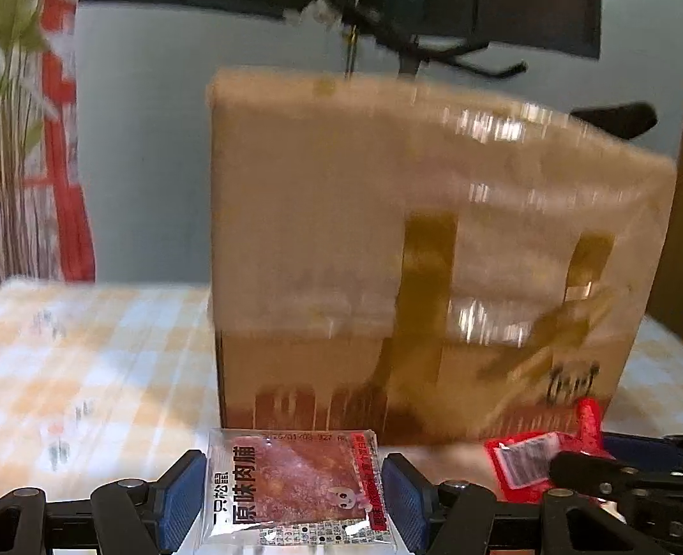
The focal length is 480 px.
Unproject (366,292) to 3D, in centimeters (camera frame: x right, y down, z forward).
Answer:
(1.3, 0.8, 25.1)

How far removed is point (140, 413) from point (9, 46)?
0.56 metres

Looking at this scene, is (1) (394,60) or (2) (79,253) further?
(1) (394,60)

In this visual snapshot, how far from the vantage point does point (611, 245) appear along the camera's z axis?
265mm

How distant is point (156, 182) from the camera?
118.4 centimetres

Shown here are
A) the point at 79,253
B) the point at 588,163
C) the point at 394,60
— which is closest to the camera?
the point at 588,163

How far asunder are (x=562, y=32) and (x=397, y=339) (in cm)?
147.0

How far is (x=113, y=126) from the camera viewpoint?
3.391ft

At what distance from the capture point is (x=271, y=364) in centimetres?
25.8

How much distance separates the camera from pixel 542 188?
0.24 meters

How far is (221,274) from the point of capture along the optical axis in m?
0.24

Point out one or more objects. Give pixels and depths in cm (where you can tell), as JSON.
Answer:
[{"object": "tan bag", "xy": [430, 274], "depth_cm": 25.1}, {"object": "yellow-checked tablecloth", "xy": [16, 376], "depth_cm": 32.7}, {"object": "red packet", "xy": [523, 465]}]

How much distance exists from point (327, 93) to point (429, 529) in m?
0.19

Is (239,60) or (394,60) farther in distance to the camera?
(394,60)

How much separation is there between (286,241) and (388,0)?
5.820ft

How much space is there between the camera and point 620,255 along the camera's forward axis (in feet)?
0.88

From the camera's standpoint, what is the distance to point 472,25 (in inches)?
59.26

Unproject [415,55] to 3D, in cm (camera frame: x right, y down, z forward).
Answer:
(20.1, -57.4, 112.6)
